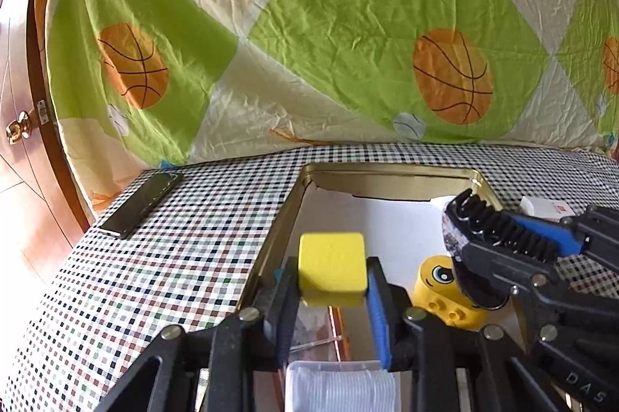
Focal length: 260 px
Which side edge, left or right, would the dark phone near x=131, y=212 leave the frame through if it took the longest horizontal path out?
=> right
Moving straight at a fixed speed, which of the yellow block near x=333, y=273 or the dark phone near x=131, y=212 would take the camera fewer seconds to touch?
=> the yellow block
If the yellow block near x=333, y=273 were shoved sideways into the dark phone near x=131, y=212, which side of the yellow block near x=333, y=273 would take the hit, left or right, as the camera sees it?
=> left
